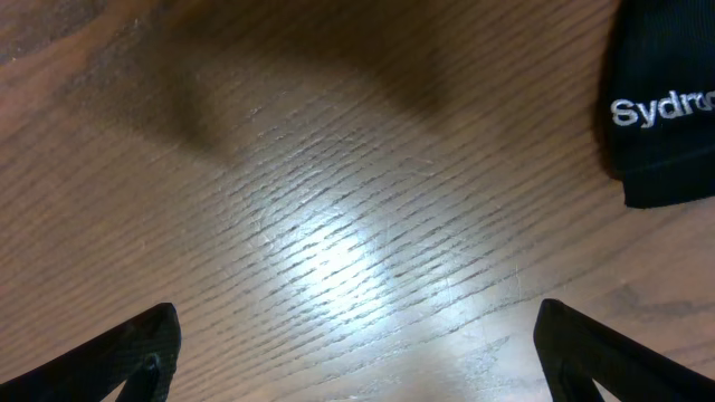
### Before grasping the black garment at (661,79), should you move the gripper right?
Yes.

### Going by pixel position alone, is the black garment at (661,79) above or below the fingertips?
Above.

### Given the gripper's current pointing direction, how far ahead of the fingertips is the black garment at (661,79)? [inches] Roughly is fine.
2 inches.

